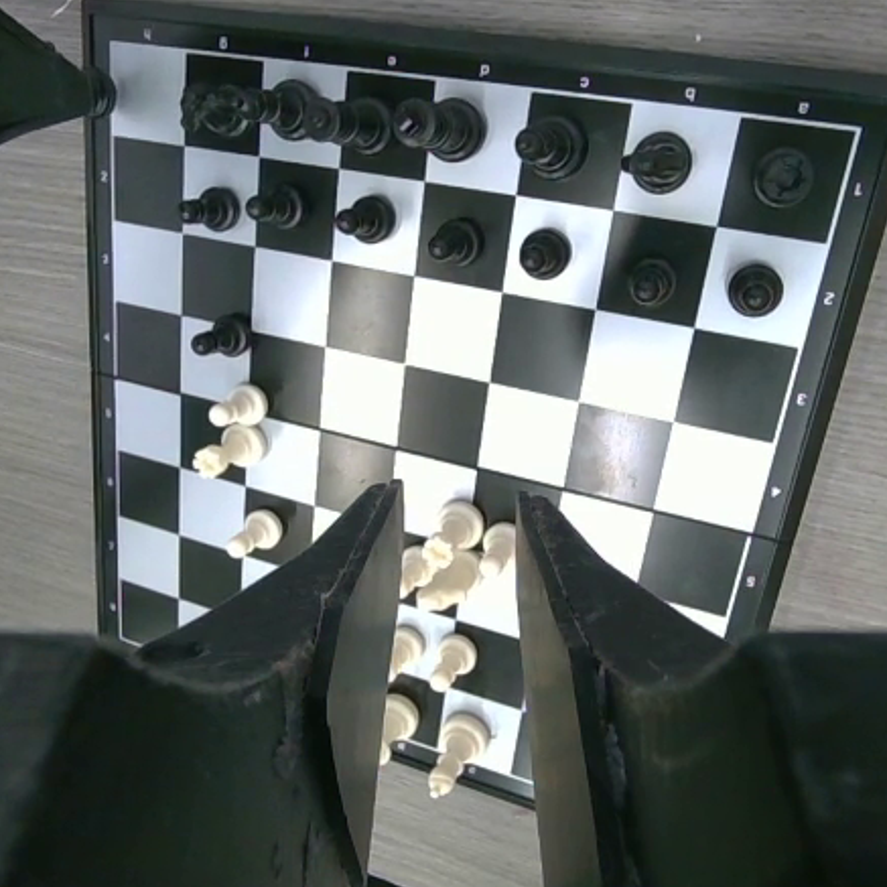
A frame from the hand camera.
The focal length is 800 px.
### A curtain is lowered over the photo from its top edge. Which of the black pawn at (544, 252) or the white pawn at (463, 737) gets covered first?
the black pawn

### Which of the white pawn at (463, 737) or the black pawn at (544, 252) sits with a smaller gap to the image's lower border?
the white pawn

